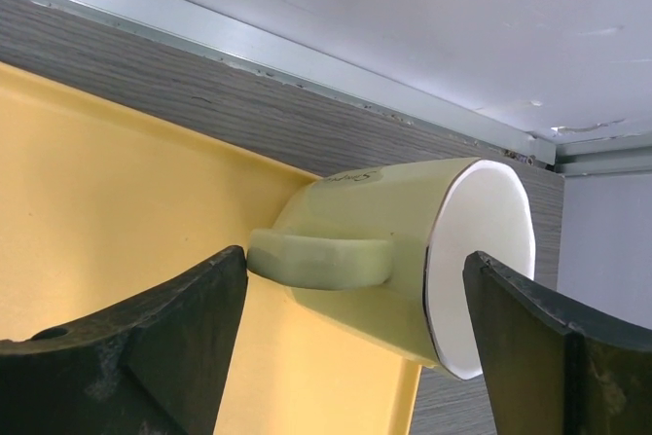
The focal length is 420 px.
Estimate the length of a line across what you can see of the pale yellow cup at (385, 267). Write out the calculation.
Real size ≈ 7.5 cm
Edge pixels: (353, 330), (441, 160)
Apparent size = √((441 − 353)² + (330 − 160)²) = 191 px
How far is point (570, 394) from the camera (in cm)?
7.4
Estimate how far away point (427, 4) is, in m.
0.206
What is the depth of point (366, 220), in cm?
16.4
